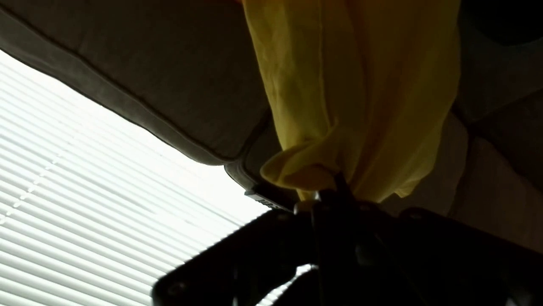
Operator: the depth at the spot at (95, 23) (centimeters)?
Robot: roughly 49.4 cm
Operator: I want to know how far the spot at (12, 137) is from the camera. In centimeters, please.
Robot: roughly 59.5 cm
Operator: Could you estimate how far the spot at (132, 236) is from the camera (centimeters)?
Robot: roughly 70.0 cm
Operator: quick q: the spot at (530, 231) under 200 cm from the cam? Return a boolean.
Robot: true
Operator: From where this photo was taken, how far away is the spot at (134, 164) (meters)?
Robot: roughly 0.707 m
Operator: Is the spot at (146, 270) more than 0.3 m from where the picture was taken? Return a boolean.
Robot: true
